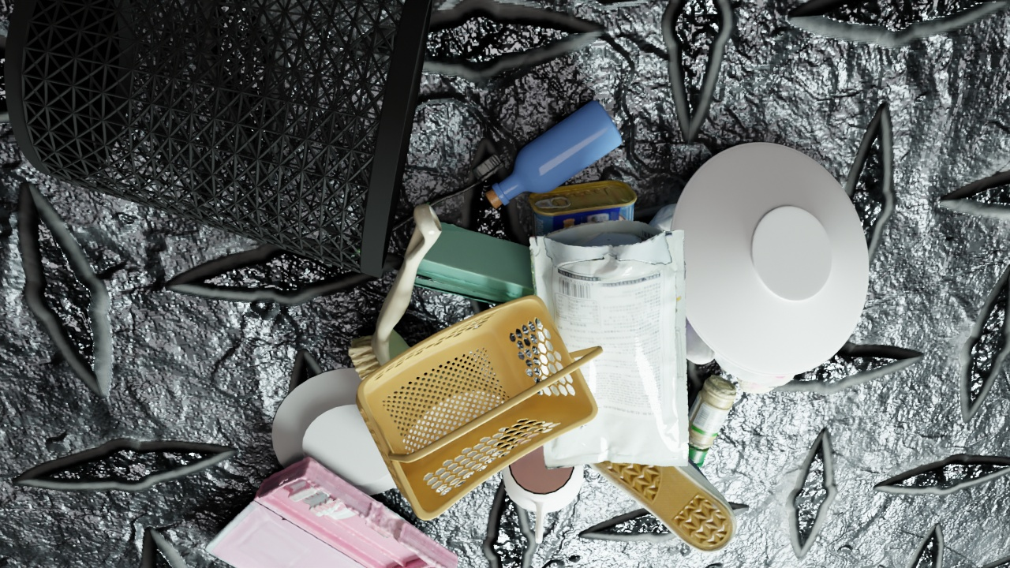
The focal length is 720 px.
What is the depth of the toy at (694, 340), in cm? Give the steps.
Edges: (652, 218), (769, 391)
Real size ≈ 21.2 cm
Apparent size = sqrt((769 - 652)^2 + (391 - 218)^2) = 209 px
Depth = focal length * real size / apparent size = 720 * 21.2 / 209 = 73.0 cm
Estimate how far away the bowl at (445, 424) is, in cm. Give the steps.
Edges: (448, 361), (448, 494)
Real size ≈ 13.8 cm
Apparent size = 494 - 361 = 133 px
Depth = focal length * real size / apparent size = 720 * 13.8 / 133 = 74.7 cm
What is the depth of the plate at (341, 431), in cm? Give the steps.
Edges: (330, 370), (370, 495)
Real size ≈ 14.1 cm
Apparent size = sqrt((370 - 330)^2 + (495 - 370)^2) = 131 px
Depth = focal length * real size / apparent size = 720 * 14.1 / 131 = 77.5 cm
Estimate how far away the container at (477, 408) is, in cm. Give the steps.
Edges: (392, 478), (600, 349)
Real size ≈ 20.7 cm
Apparent size = sqrt((600 - 392)^2 + (478 - 349)^2) = 245 px
Depth = focal length * real size / apparent size = 720 * 20.7 / 245 = 60.8 cm
